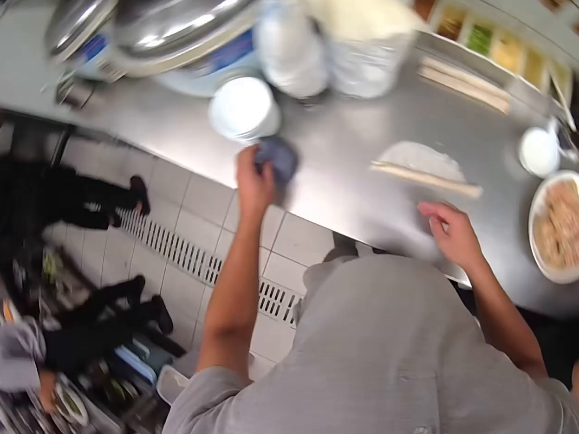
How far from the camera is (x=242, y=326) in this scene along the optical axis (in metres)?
0.41

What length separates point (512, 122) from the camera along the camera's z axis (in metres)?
0.49

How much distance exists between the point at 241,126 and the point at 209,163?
0.23 m

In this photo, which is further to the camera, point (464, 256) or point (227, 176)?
point (227, 176)

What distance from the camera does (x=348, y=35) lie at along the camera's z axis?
1.088ft

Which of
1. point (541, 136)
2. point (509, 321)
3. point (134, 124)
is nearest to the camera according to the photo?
point (509, 321)

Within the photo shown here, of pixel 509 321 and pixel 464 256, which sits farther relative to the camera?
pixel 464 256

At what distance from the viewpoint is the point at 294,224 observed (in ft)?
4.94

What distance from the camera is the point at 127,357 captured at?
1294mm

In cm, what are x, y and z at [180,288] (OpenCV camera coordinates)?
(-68.7, 43.2, 164.2)

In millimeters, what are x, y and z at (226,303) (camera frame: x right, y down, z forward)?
(-99, 128, 413)

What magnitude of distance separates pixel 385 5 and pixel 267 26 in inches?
6.02

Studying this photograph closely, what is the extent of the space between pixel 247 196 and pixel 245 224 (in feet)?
0.17

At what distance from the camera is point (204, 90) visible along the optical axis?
51.4cm

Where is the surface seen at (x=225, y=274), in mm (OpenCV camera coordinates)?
(-104, 91, 443)

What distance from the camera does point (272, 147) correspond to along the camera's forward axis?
55.5 cm

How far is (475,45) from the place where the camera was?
47.3cm

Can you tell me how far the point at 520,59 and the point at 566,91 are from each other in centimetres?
14.4

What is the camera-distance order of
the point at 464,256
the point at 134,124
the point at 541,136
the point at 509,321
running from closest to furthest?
1. the point at 509,321
2. the point at 464,256
3. the point at 541,136
4. the point at 134,124

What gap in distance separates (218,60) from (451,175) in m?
0.50

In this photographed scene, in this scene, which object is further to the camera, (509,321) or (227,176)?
(227,176)

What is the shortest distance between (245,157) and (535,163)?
61.2 cm

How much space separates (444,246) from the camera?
41.3cm
